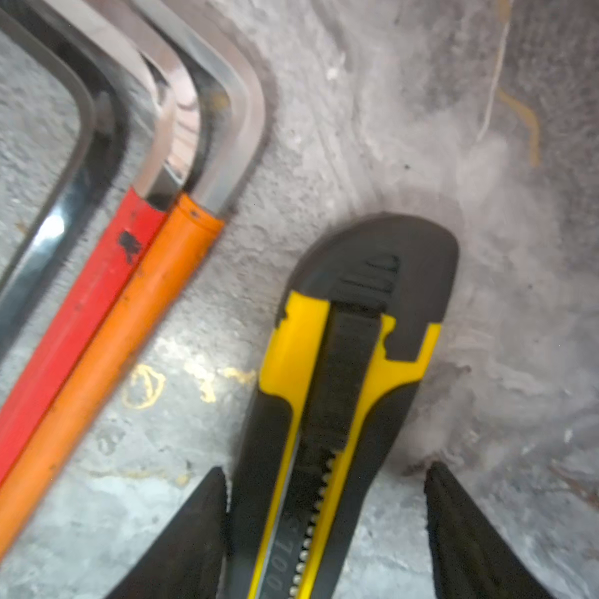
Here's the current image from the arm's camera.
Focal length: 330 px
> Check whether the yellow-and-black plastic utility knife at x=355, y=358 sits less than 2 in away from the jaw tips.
yes
